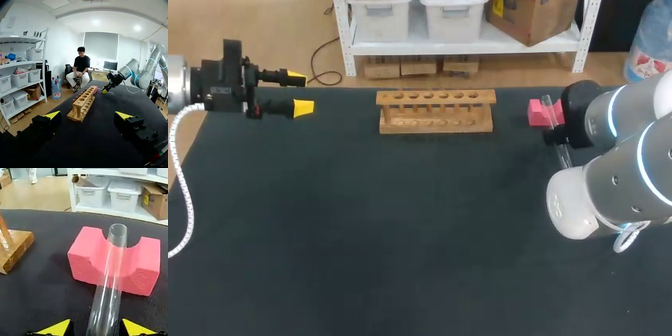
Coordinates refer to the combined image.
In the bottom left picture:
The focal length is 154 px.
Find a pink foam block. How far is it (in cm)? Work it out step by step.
Location: (135, 262)
Endpoints: (67, 252), (159, 269)
Span in pixels = sqrt((159 - 67)^2 + (269 - 252)^2) = 94 px
True span: about 7.9 cm
Distance from the camera = focal length * true span / span in pixels = 154 * 7.9 / 94 = 12.9 cm
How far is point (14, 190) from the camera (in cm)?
260.5
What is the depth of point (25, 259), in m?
0.177
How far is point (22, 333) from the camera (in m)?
0.116
